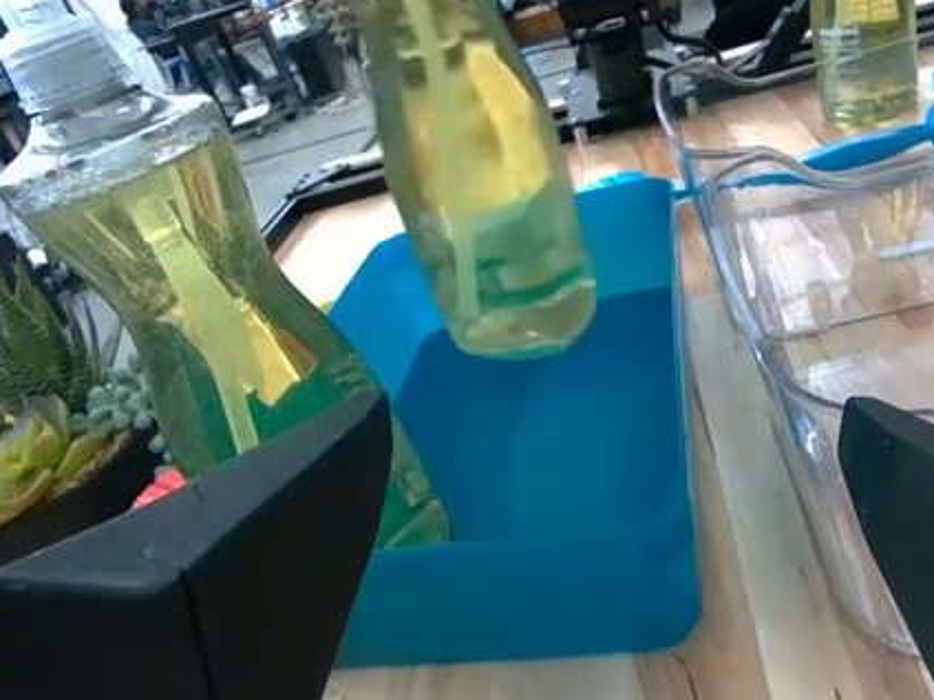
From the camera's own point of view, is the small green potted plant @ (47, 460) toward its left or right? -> Left
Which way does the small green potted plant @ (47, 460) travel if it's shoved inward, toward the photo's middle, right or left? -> Right
